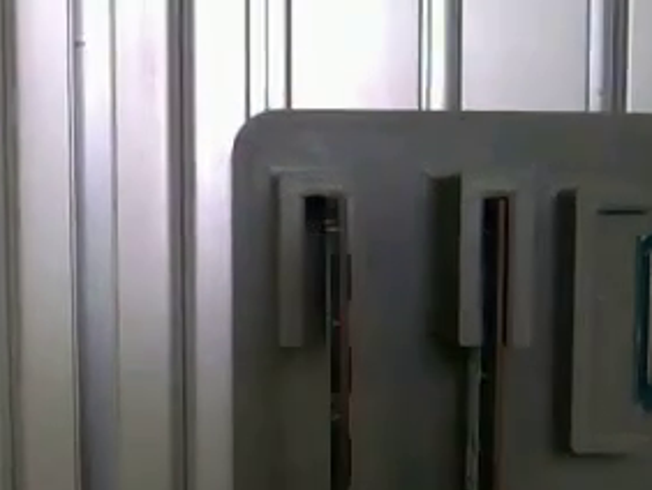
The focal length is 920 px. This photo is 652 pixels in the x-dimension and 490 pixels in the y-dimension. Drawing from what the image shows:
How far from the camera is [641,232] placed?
0.20 meters

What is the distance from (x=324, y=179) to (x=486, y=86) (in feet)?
0.15

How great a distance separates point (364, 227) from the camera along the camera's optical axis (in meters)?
0.20

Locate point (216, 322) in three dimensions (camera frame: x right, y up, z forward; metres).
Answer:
(-0.025, -0.017, 0.204)

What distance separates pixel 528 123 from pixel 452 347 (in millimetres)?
52

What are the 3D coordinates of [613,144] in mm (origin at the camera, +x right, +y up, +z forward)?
(63, 22, 205)

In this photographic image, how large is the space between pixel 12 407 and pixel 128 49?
84 mm

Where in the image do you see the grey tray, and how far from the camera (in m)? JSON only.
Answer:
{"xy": [410, 169], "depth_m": 0.200}

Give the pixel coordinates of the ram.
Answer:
(334,375)

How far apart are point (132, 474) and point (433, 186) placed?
0.09 meters

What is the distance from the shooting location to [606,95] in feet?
0.70

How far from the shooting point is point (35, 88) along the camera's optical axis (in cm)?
19.9

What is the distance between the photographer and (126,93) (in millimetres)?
201

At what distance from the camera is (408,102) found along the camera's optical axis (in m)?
0.21

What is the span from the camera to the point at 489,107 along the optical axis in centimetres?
21.0

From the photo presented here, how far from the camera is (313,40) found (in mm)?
206
